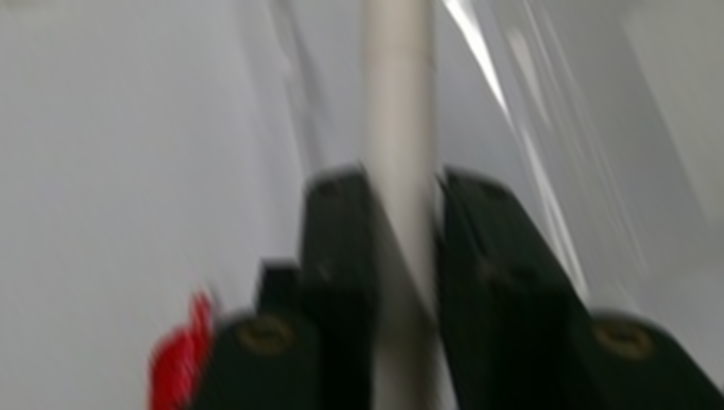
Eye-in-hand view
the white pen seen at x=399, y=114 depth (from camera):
9.1 centimeters
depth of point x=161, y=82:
20.1 centimeters
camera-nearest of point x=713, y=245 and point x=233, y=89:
point x=713, y=245
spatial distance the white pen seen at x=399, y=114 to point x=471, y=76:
12.0 centimeters
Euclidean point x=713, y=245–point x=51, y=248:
16.3 centimeters
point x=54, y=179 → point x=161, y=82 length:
4.2 centimeters
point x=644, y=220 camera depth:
19.0 centimeters
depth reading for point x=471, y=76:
20.4 centimeters
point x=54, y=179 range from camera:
18.9 centimeters
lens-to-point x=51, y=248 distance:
18.2 centimeters
